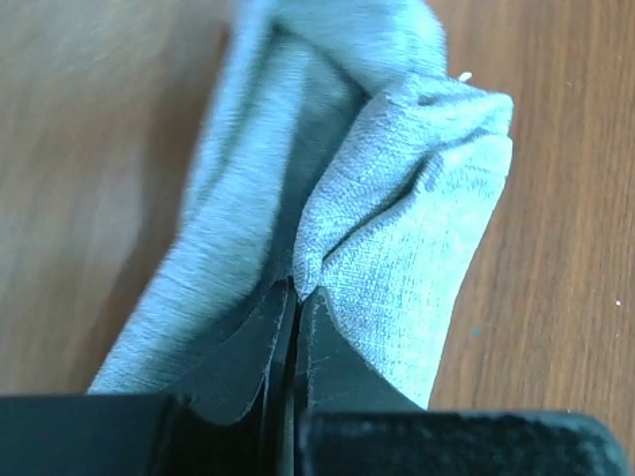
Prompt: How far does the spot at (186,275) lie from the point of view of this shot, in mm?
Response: 126 millimeters

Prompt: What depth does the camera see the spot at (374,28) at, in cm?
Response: 12.9 centimeters

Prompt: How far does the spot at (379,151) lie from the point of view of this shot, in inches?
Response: 5.1 inches

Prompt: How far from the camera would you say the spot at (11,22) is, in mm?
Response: 135 millimeters

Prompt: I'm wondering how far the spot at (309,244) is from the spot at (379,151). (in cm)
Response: 2.9 centimeters

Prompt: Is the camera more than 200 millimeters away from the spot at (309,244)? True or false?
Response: false

